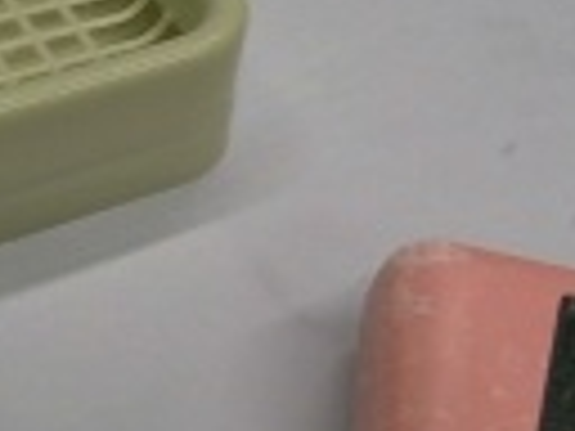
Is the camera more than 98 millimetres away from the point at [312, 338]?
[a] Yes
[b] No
a
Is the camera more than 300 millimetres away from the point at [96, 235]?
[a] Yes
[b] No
b
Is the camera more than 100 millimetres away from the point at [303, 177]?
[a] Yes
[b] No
a
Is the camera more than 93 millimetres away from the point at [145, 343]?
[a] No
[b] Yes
b
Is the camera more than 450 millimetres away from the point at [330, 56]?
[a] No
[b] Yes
a
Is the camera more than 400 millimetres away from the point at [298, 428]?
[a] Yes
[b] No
b
